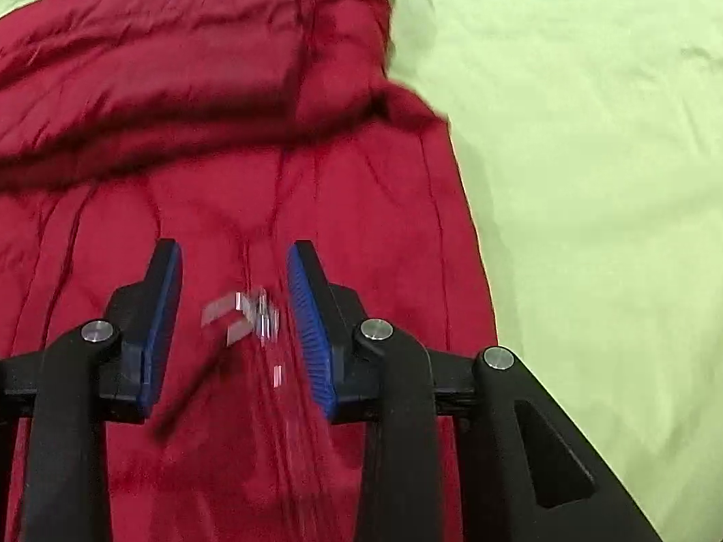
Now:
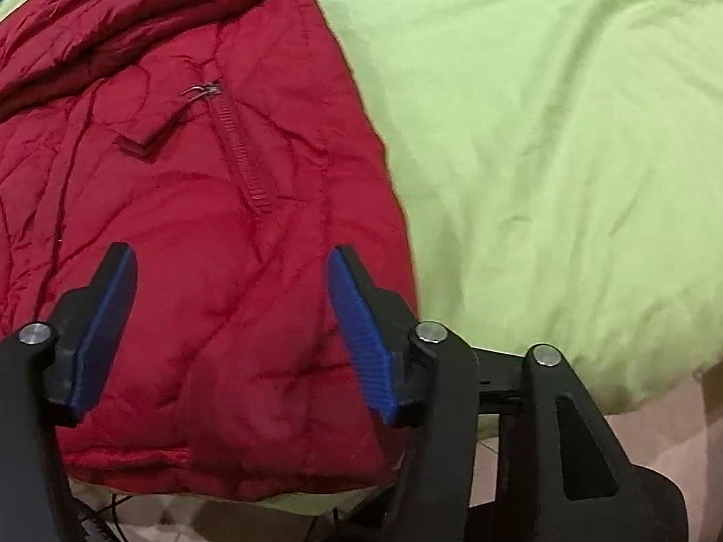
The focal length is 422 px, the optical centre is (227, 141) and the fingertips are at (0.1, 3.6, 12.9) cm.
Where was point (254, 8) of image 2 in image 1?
[345, 138]
